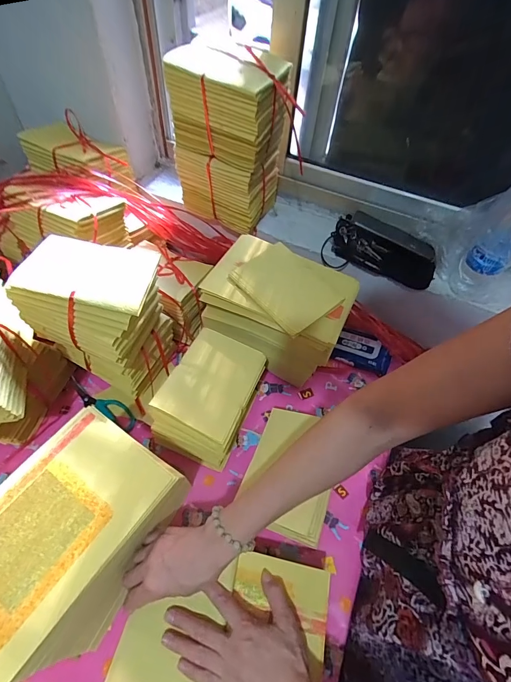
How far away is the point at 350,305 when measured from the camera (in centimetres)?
59.1

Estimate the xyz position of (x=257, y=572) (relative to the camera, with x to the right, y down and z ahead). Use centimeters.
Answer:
(0.2, 29.7, 45.0)

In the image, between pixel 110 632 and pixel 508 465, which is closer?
pixel 508 465

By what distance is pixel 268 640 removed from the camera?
1.252 ft

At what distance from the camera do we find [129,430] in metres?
0.62

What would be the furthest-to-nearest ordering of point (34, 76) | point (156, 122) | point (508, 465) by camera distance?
point (156, 122) > point (34, 76) > point (508, 465)

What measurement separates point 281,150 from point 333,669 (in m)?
0.82

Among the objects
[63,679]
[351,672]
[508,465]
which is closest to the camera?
[508,465]

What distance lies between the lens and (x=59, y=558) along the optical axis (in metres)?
0.37

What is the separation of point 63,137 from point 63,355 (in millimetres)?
458

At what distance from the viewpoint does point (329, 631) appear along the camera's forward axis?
0.47m

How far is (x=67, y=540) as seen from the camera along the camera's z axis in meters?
0.38

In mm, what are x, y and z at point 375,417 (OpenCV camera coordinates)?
(118, 76, 346)

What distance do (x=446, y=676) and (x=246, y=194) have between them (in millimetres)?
704

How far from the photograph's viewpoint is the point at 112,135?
0.77 metres

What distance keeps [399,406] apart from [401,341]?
1.391 ft

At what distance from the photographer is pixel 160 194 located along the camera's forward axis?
32.61 inches

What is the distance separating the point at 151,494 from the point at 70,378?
0.35 m

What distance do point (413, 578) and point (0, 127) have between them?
1166 mm

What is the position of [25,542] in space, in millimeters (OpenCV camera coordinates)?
(-248, 217, 378)

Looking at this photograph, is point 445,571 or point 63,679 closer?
point 445,571

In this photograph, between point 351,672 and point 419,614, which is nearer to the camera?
point 419,614

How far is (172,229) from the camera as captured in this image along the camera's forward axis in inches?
28.87
